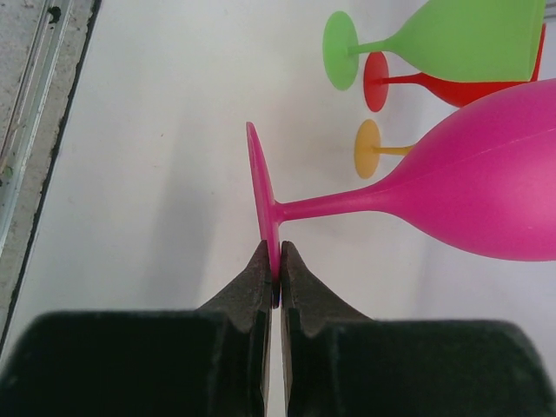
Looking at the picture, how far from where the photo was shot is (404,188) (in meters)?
0.127

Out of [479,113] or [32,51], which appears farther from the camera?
[32,51]

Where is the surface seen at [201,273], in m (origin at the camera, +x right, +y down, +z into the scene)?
(-0.057, 0.047, 0.245)

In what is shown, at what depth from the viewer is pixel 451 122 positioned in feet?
0.415

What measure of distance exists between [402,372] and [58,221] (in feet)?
0.600

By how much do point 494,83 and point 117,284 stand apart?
0.362 meters

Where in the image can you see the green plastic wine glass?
[452, 39]

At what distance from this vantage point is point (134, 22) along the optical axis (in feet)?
0.599

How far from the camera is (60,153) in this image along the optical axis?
164mm

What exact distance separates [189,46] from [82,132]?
87 mm

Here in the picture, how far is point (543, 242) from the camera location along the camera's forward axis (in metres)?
0.116

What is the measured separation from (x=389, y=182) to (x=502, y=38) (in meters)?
0.195

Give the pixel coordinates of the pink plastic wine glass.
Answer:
[469, 192]

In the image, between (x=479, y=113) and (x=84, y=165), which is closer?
(x=479, y=113)

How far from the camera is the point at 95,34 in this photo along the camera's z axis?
0.169 metres

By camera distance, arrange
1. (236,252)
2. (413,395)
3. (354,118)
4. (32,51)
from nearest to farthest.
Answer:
(413,395) < (32,51) < (236,252) < (354,118)

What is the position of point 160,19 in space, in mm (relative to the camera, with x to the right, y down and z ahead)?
(-69, -109, 194)

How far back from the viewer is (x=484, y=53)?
25.3cm

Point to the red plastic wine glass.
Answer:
(469, 91)

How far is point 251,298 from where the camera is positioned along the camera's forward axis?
8.5 centimetres
